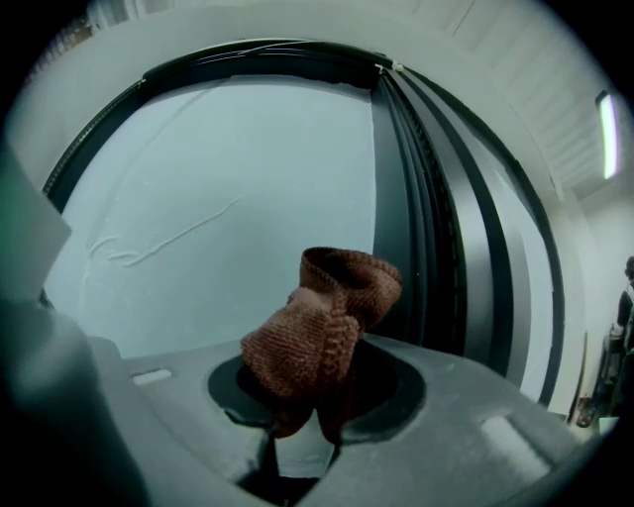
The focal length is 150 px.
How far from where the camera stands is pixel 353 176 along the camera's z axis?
0.17 meters

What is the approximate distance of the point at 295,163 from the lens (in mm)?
166

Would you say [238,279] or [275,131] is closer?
[238,279]

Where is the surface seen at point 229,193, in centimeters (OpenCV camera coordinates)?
(-9.6, -6.5, 14.3)

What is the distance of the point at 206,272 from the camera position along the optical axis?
0.391ft

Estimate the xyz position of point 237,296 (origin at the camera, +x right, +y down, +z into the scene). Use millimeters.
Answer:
(-70, 38, 119)

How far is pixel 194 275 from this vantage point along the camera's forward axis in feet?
0.38

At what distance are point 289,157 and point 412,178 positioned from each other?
0.14 m

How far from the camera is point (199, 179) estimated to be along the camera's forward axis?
143 mm

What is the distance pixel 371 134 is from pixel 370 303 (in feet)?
0.92

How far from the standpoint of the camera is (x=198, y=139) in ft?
0.53

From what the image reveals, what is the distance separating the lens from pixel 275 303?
12.2 centimetres

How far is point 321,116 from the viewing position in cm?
20.8

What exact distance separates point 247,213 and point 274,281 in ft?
0.24

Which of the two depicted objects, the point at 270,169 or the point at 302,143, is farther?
the point at 302,143

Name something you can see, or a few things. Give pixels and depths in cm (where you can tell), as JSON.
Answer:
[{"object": "glass", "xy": [247, 198]}, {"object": "cloth", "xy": [317, 338], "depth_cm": 5.9}]

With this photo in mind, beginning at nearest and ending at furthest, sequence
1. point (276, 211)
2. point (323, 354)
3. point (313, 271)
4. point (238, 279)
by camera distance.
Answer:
point (323, 354) → point (313, 271) → point (238, 279) → point (276, 211)

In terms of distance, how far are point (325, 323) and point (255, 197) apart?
14.1 cm
